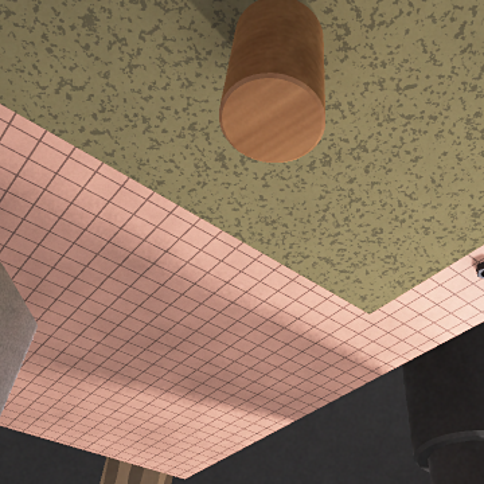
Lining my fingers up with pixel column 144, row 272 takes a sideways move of 8.6 cm left.
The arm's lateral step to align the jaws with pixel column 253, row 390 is 3.4 cm left.
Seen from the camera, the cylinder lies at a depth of 17.1 cm.
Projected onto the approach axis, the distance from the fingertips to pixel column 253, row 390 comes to 15.6 cm.
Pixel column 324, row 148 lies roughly 16.1 cm from the fingertips.
